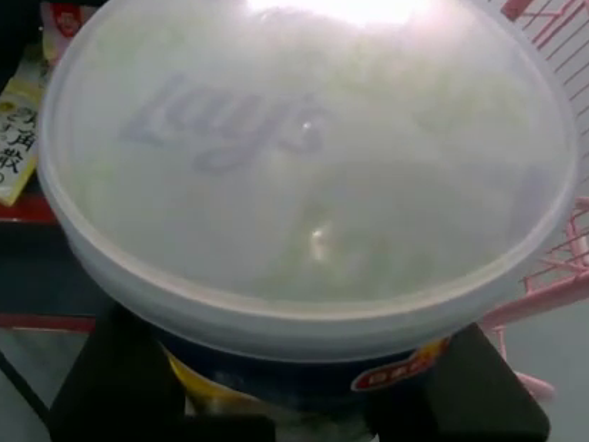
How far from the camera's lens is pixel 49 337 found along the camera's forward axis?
975 millimetres

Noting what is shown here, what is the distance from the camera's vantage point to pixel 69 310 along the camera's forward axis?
36.11 inches

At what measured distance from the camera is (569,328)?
1.10m

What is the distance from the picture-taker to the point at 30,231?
985mm

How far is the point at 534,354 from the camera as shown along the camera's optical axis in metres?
1.06

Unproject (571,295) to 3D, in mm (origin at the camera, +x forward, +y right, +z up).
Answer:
(517, 275, -75)

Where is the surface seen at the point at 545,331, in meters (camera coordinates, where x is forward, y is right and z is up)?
(1.087, 0.526, -0.235)

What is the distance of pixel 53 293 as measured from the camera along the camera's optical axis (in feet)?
3.05

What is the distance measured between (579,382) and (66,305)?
41.72 inches

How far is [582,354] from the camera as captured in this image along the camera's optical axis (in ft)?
3.53

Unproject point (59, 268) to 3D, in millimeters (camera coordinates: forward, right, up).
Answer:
(953, -503, -104)

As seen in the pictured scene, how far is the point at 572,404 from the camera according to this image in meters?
1.03

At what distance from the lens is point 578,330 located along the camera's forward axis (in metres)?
1.10
